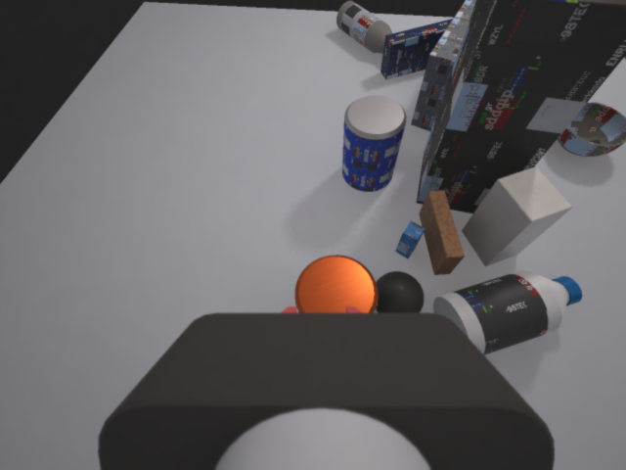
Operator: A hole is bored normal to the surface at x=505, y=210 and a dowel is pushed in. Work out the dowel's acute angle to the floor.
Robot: 0°
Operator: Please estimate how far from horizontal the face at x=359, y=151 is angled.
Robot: 90°
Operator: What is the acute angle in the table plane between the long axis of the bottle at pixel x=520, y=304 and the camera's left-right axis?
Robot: 16°
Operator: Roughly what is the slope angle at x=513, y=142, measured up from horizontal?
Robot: 90°
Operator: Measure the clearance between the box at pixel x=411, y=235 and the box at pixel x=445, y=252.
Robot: 1.5 cm
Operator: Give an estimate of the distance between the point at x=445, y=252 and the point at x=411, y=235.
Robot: 4.1 cm
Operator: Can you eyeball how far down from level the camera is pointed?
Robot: 61°
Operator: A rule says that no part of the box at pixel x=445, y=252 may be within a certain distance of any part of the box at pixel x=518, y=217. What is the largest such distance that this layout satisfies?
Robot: 3.0 cm
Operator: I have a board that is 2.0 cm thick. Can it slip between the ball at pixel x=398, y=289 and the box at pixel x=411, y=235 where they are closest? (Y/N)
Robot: Y
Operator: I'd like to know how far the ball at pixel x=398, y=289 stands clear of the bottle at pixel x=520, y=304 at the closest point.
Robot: 1.2 cm
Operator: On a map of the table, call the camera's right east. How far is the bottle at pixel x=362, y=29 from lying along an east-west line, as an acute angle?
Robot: 55°
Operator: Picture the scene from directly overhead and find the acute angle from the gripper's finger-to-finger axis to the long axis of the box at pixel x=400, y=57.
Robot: 18°
